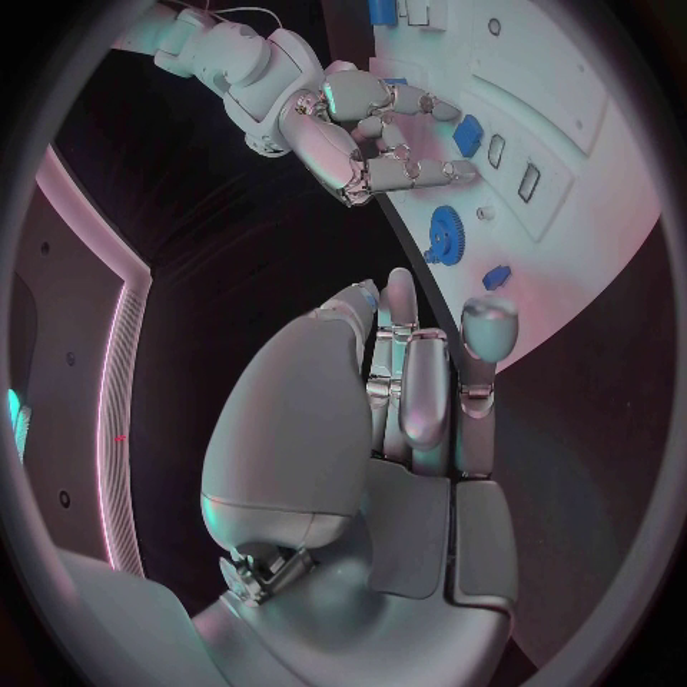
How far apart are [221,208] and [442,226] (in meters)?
1.504

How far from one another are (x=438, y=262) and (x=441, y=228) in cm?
5.2

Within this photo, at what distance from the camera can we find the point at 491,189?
0.123 m

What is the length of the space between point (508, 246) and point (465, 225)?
62mm

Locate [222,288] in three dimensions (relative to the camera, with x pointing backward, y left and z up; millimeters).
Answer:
(-890, 660, 238)

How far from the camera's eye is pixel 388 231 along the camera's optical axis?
33.77 inches

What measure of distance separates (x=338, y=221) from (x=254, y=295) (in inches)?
20.70

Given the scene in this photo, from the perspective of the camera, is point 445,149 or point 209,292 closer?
point 445,149

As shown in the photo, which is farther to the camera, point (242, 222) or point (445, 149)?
point (242, 222)

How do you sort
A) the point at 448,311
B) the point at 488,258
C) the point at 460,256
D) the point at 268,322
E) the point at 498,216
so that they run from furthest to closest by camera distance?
the point at 268,322, the point at 448,311, the point at 460,256, the point at 488,258, the point at 498,216

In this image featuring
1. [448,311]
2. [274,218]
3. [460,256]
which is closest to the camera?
[460,256]

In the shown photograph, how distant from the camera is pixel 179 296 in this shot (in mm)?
929

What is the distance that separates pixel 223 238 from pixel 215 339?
0.629m

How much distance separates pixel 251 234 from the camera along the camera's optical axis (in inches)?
39.93

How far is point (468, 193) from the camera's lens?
0.154m

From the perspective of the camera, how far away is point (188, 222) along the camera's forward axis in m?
1.105

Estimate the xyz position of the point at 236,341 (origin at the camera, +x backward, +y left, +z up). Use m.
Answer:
(-0.768, 0.480, 0.010)

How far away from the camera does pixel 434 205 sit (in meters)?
0.220

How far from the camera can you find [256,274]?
34.89 inches

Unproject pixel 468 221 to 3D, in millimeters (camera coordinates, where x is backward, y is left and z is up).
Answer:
(-170, -133, 107)

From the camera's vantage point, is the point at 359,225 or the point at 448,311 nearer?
the point at 448,311

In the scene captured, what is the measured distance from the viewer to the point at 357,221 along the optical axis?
92.1 cm

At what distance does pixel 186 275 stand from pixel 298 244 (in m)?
0.813
